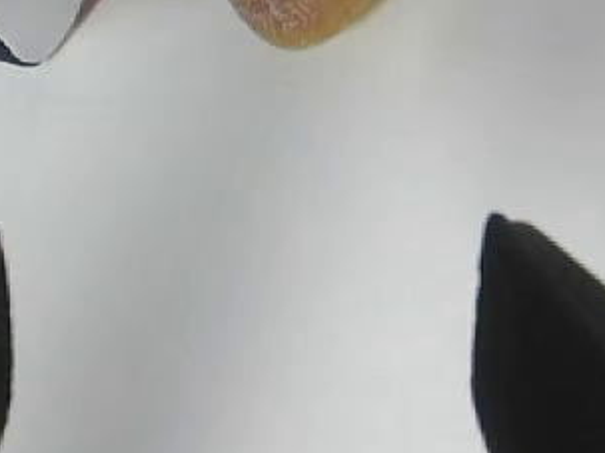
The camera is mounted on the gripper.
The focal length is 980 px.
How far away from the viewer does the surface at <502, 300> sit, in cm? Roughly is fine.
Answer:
11 centimeters
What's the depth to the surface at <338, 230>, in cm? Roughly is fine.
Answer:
29 centimeters
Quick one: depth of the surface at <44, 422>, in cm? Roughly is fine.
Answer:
33 centimeters
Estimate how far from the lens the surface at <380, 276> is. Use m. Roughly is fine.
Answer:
0.29 meters
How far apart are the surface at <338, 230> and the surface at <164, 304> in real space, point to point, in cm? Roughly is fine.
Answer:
6 centimeters
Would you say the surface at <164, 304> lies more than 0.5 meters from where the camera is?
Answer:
No
